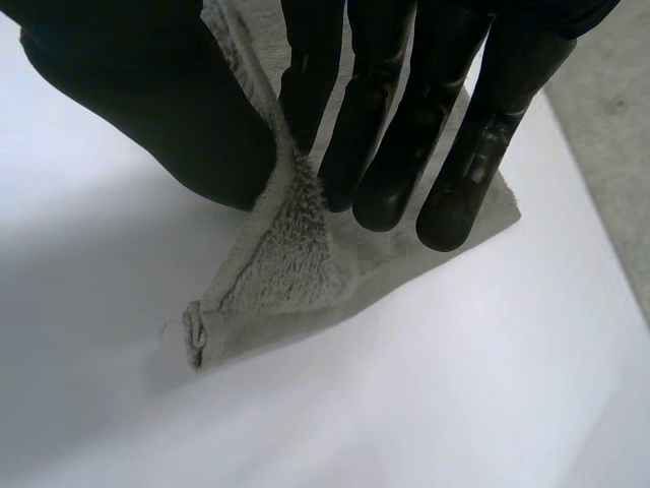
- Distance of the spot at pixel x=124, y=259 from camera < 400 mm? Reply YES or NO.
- YES
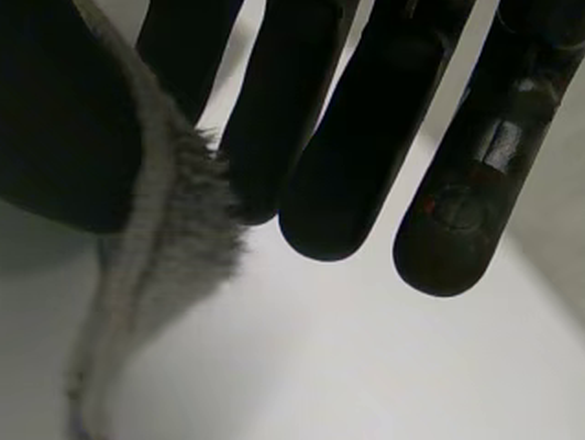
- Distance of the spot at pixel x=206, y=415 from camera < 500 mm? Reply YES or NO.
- YES
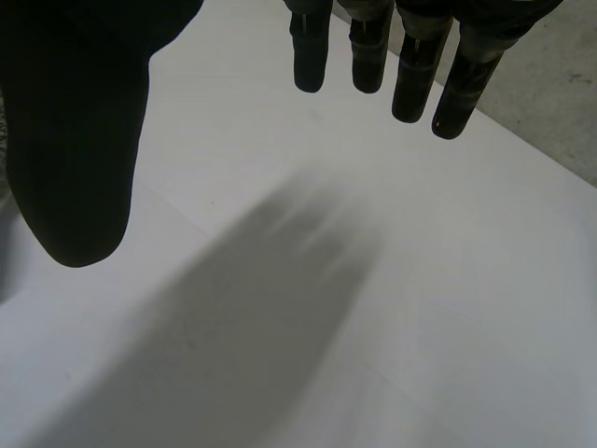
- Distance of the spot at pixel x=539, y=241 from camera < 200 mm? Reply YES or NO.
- NO
